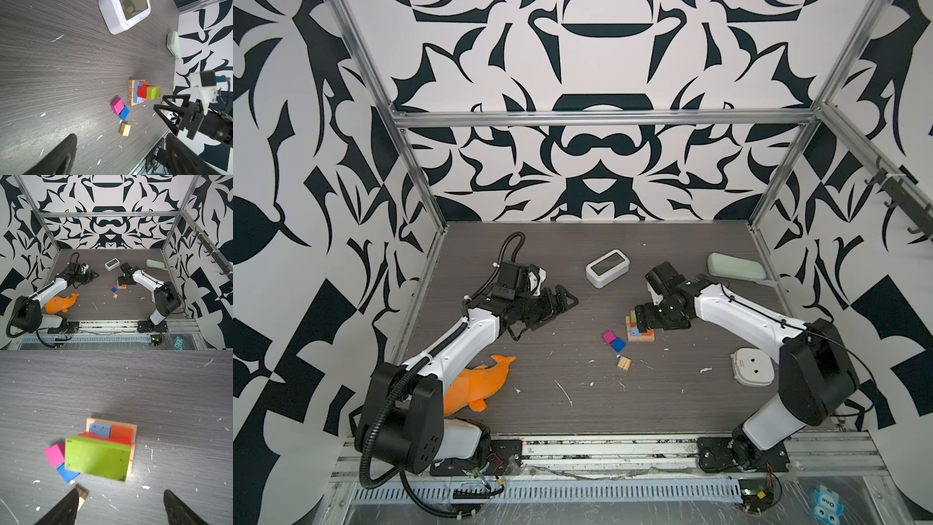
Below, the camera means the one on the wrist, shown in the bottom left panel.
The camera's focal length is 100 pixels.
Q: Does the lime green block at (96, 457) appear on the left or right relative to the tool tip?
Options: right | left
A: left
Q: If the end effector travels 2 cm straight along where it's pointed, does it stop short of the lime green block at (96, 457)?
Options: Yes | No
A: No
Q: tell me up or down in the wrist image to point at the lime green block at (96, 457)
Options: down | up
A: up
